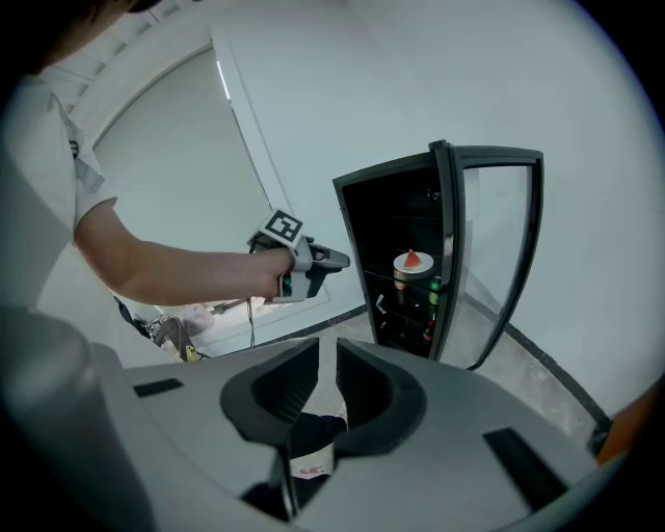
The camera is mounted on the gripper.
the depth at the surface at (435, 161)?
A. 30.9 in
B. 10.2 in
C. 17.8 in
B

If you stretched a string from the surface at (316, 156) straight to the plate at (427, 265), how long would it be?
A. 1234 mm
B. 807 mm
B

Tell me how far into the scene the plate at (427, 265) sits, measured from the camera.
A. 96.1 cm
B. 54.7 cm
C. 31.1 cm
B

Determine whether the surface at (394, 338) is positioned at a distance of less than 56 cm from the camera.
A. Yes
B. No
B

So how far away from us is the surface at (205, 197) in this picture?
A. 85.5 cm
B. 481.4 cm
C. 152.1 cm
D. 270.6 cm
A

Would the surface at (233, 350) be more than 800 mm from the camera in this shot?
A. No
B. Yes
B

